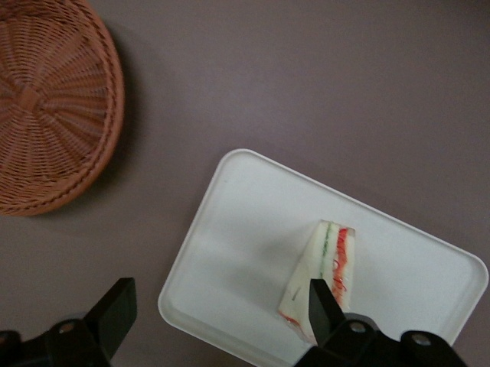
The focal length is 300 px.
What forward advance puts the fingertips level with the basket at <46, 106>?
A: 5.7 inches
B: 9.9 inches
C: 17.5 inches
B
teleop check: sideways distance from claw to the basket at <46, 106>?
A: right: 10.0 inches
B: left: 10.0 inches
B
Estimate how much forward motion is left before the fingertips draw even with the tray at <230, 252>.
A: 4.5 inches
B: 6.4 inches
C: 9.1 inches
C
